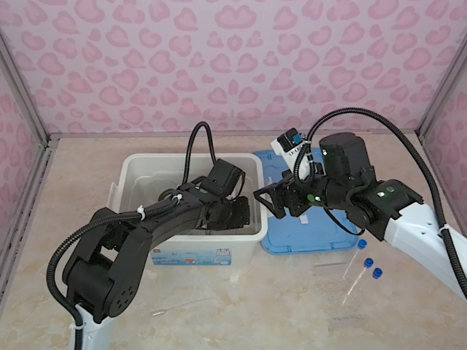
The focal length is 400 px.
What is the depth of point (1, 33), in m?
0.988
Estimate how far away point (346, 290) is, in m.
0.899
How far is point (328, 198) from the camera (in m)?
0.658
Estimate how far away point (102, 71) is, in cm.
109.7
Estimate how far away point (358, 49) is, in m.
1.048
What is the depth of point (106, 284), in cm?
53.4
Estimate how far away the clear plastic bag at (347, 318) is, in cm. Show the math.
Edges: (325, 318), (369, 318)
Real span ≈ 9.8 cm
Span in the image = 369 − 325 = 44 px
Depth = focal length × real span / span in the image = 400 × 9.8 / 44 = 89.1 cm
